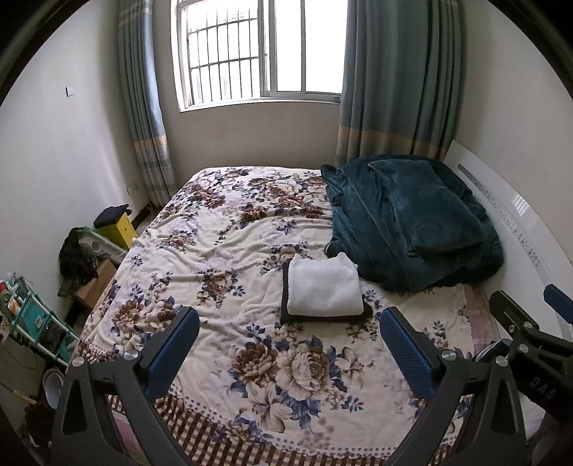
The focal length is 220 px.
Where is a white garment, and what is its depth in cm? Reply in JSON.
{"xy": [325, 288], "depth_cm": 71.1}
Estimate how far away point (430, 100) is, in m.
1.042
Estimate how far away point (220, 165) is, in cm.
180.4
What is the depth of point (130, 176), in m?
1.650
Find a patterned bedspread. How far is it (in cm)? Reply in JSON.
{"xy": [261, 390], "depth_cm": 52.3}
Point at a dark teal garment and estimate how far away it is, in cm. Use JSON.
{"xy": [367, 232], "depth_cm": 88.9}
